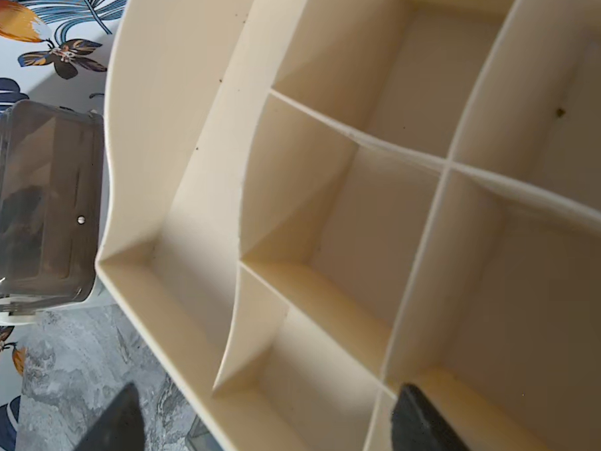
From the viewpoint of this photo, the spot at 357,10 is 128 mm away.
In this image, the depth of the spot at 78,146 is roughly 434 mm.
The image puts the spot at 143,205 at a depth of 204 mm.
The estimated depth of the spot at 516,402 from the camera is 123 mm.
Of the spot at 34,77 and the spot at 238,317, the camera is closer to the spot at 238,317.
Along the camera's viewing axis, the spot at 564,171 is 119 mm out.
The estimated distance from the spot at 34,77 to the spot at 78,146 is 268 mm.
